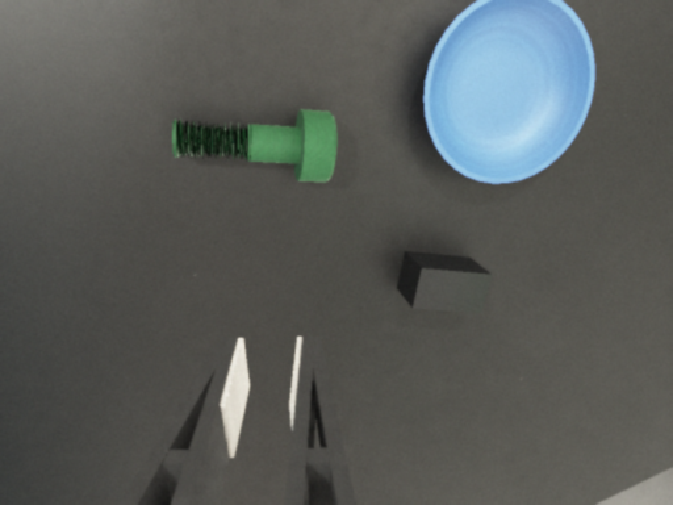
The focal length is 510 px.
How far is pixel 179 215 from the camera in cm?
29.2

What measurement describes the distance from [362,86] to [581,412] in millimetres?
318

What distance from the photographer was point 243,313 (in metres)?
0.322

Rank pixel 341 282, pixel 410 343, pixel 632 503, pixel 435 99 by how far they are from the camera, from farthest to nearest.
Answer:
pixel 632 503
pixel 410 343
pixel 341 282
pixel 435 99

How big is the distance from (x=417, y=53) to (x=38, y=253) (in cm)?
24.1

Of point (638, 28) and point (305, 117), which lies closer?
point (305, 117)

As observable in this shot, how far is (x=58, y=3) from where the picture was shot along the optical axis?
246mm

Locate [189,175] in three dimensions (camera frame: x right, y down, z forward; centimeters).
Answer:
(-8.3, -4.3, 28.6)

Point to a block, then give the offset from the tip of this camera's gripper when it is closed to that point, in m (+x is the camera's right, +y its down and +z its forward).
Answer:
[443, 282], offset (0.077, -0.003, 0.213)

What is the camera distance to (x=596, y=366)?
1.315ft

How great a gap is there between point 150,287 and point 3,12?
0.512 feet

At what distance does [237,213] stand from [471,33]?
0.550 feet

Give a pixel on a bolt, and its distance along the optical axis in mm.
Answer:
[267, 144], 261 mm

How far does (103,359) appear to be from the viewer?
31.3 cm

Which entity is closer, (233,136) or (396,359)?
(233,136)

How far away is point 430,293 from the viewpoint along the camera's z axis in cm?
31.0

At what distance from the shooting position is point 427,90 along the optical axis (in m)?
0.275

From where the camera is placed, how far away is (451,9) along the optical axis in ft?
0.937

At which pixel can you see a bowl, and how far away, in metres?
(509, 87), 0.304 metres

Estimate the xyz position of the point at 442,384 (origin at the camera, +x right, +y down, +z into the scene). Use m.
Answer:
(0.078, 0.098, 0.375)
